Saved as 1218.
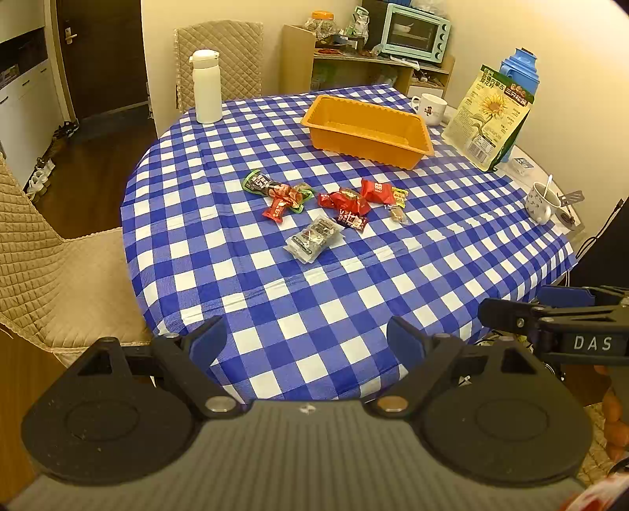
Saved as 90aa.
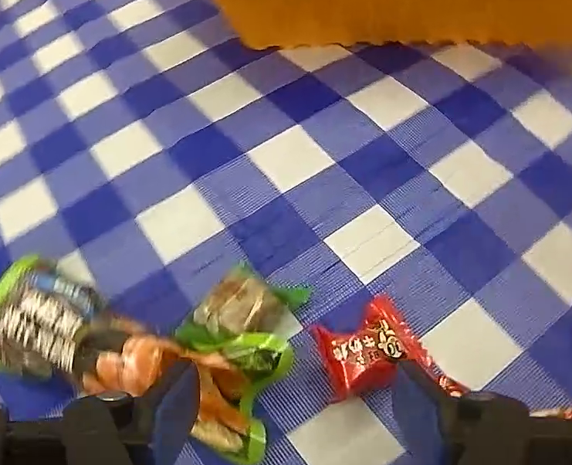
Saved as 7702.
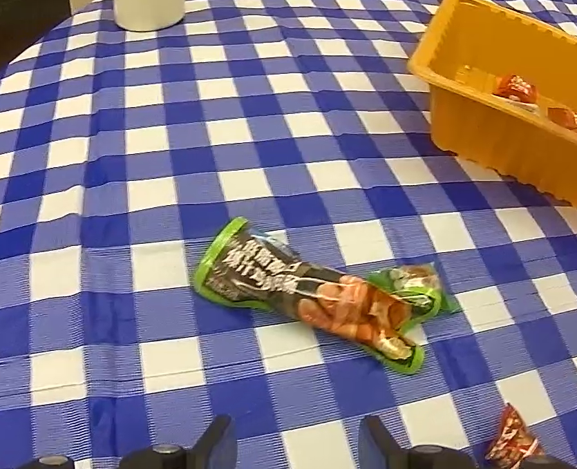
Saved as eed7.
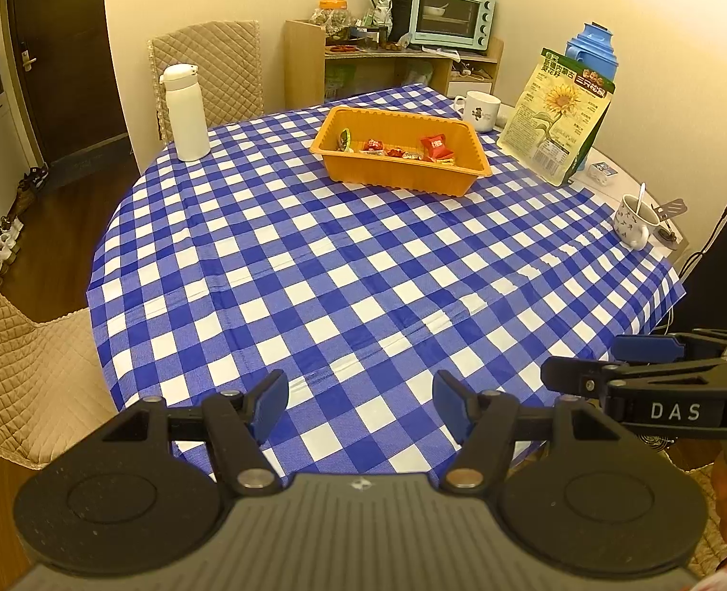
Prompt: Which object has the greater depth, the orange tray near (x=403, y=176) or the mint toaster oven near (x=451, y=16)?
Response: the mint toaster oven

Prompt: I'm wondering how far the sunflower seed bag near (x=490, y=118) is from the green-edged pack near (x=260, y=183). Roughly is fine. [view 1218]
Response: ~0.62 m

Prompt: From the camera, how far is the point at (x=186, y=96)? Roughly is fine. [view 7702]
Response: ~0.37 m

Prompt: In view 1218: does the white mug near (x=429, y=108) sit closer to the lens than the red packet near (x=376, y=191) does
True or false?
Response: false

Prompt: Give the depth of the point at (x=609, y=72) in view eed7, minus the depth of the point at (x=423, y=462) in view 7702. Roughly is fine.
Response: 0.42 m

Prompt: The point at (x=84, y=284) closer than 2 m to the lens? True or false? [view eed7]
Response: true

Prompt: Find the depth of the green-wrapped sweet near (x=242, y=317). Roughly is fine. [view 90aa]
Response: ~0.19 m

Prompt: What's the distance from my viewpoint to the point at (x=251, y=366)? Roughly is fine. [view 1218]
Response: ~0.30 m

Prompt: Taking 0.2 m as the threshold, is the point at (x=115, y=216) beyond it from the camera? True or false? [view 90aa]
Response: true

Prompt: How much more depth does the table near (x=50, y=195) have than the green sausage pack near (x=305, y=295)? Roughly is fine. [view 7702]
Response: ~0.05 m

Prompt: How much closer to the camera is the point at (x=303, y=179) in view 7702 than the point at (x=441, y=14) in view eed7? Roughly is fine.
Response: 0.84 m

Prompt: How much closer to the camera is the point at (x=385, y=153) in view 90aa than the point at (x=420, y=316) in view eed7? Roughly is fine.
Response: 0.14 m

